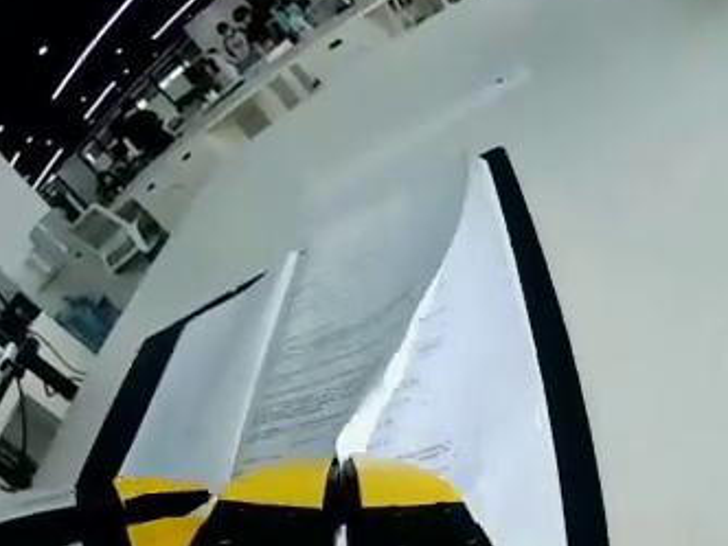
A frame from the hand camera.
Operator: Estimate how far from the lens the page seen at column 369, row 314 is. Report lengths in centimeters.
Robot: 28.8 centimeters
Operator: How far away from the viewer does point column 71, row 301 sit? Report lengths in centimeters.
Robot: 356.5 centimeters
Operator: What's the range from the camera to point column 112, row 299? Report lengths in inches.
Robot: 133.1 inches
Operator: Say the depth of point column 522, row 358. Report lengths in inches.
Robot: 7.6 inches
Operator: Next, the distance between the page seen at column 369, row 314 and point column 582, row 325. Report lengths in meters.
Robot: 0.134 meters
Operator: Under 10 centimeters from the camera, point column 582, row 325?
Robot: No
